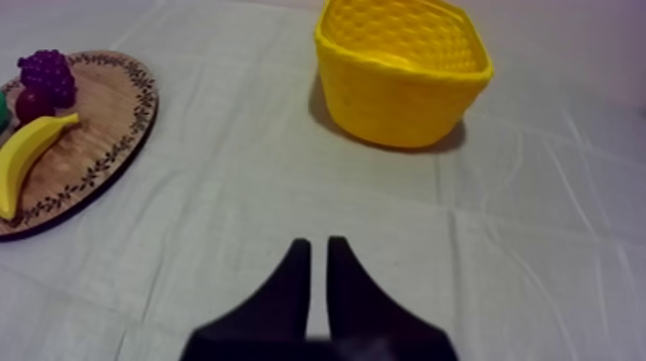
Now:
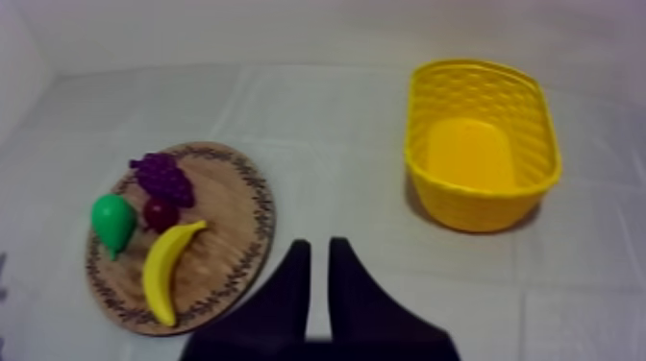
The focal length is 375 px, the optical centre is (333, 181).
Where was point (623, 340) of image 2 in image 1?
[579, 284]
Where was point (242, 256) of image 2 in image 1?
[110, 150]
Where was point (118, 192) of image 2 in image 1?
[2, 94]
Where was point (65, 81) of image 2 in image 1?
out of view
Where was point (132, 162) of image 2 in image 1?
[20, 60]
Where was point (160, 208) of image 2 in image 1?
[34, 98]
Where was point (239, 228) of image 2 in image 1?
[114, 124]
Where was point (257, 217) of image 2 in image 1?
[136, 113]
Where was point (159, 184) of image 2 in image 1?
[41, 77]
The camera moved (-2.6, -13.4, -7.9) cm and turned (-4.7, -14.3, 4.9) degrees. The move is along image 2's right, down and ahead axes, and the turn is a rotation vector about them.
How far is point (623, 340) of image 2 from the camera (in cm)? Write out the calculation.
In image 1: (579, 284)
Lens distortion: too large to triangulate
Estimated depth ≈ 31.8 cm
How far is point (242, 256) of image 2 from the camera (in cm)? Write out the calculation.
In image 1: (110, 150)
Lens distortion: too large to triangulate
Estimated depth ≈ 44.0 cm
